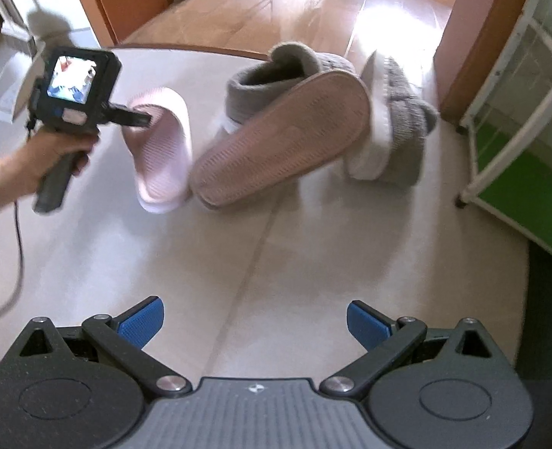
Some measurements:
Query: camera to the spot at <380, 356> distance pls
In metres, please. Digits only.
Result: 0.067
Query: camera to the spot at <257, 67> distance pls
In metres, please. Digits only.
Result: 0.358
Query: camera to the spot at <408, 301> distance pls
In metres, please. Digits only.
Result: 0.328
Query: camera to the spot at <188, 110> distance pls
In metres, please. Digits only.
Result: 0.444
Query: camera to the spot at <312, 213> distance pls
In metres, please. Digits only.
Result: 0.372
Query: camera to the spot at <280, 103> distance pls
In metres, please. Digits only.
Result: 0.332
